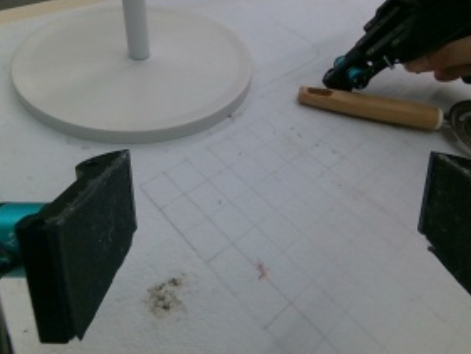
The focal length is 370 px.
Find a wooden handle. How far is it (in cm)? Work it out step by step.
Pixel: (418, 114)
Opposite edges: (298, 93), (443, 120)
Span in the image = √((443 - 298)² + (120 - 93)²) = 147 px
Real span ≈ 12.4 cm
Distance from the camera = focal length · real span / span in the image = 370 · 12.4 / 147 = 31.2 cm
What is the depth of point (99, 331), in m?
0.177
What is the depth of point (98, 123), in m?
0.263
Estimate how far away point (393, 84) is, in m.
0.367
